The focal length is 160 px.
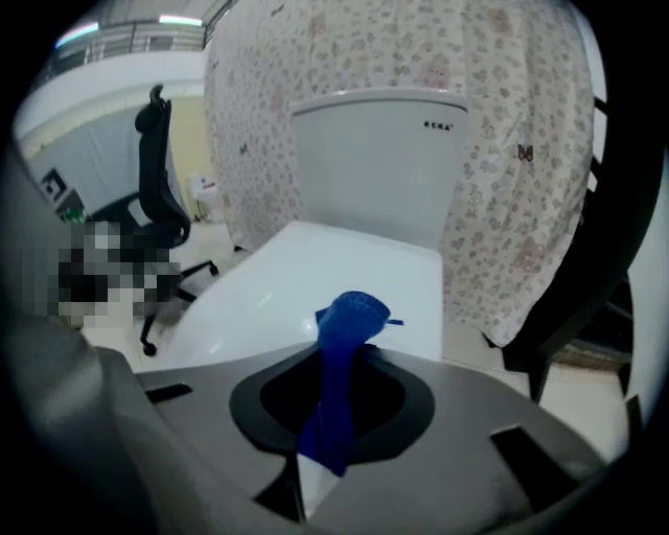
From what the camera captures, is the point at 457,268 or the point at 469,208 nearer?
the point at 469,208

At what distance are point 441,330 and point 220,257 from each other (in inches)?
55.02

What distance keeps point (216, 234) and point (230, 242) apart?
0.356 metres

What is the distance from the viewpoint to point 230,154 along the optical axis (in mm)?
741

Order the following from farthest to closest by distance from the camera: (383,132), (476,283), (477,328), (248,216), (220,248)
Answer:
1. (220,248)
2. (248,216)
3. (477,328)
4. (476,283)
5. (383,132)

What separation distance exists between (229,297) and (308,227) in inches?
8.85

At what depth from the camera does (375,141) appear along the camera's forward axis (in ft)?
0.803

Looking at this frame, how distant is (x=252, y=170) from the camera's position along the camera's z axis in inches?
28.75

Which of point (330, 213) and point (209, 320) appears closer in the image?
point (209, 320)

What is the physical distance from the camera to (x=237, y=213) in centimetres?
101.0

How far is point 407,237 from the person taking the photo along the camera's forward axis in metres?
0.325

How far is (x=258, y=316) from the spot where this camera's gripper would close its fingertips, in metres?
0.143

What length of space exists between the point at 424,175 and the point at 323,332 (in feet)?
1.003

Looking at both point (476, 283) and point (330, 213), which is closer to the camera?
point (330, 213)

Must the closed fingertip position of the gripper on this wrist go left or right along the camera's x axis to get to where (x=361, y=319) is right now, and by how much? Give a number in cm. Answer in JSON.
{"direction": "right", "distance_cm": 2.2}

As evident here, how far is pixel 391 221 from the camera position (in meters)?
0.321

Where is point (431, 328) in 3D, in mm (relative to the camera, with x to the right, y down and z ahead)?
(119, 80, 173)

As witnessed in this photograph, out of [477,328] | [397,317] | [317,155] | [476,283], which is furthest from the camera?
[477,328]

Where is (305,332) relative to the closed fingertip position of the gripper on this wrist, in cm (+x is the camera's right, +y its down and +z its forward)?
(-3.1, 3.1, 7.8)

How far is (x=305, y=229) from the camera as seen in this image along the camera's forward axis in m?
0.358

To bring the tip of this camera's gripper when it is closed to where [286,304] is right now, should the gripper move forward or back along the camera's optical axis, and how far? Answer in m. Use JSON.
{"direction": "forward", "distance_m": 0.111}

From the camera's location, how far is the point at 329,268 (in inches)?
10.41

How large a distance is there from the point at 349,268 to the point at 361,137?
249 mm

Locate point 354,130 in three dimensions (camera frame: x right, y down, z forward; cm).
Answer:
(3.5, -25.7, 24.6)

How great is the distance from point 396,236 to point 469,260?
1.176ft

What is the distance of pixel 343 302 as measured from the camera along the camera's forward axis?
97 millimetres

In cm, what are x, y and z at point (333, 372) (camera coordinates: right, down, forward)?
(-0.2, 6.9, 9.0)
